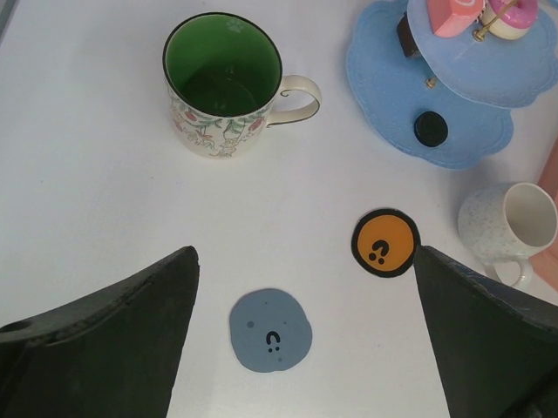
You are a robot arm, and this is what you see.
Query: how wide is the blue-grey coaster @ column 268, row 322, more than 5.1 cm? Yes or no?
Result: Yes.
